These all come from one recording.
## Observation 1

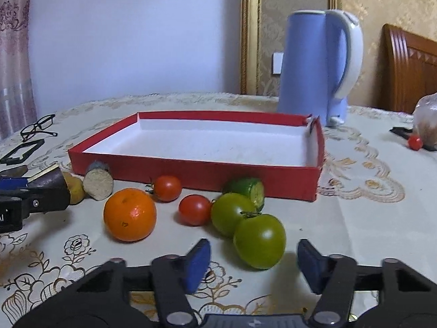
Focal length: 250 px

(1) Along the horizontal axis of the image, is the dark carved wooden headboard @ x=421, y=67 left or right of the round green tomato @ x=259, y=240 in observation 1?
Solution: Right.
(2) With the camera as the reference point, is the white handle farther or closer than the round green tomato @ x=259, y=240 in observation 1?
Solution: Farther.
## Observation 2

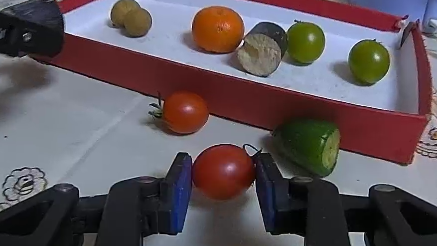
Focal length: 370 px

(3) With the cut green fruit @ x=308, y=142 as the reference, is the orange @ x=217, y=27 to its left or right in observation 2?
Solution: Left.
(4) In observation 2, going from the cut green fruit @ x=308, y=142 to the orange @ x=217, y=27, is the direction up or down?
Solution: Up.
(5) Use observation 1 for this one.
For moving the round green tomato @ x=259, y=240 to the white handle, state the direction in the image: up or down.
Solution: Up.
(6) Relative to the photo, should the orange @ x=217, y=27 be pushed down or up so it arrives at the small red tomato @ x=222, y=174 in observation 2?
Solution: Down.
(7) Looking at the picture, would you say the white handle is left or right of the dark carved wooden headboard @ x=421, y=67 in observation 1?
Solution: Left.
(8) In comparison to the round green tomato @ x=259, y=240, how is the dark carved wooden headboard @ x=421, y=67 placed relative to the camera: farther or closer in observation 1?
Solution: Farther.
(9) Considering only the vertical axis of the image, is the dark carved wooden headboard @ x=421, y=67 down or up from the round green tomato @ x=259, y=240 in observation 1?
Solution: Up.
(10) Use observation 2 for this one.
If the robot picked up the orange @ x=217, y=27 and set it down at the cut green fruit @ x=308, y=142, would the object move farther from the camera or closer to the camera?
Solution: Closer.
